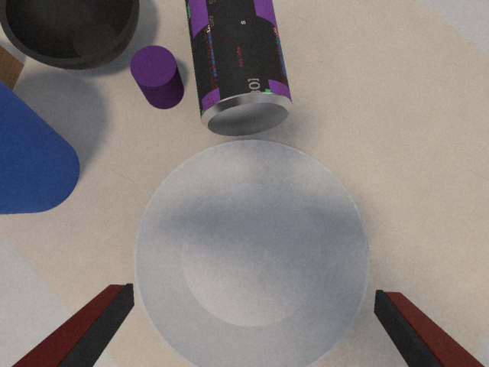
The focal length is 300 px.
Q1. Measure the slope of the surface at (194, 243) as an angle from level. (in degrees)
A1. 0

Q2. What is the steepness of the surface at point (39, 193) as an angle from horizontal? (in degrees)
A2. 83

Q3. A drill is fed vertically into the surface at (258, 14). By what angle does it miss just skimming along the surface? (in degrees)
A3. 62

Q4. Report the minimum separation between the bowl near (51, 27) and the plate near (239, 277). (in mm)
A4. 92

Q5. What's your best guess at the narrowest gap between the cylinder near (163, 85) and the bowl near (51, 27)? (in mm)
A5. 10

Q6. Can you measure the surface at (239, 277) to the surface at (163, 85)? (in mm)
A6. 151

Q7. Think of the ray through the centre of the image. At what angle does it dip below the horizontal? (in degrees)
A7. 79

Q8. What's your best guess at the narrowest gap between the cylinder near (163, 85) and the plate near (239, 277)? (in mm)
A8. 52

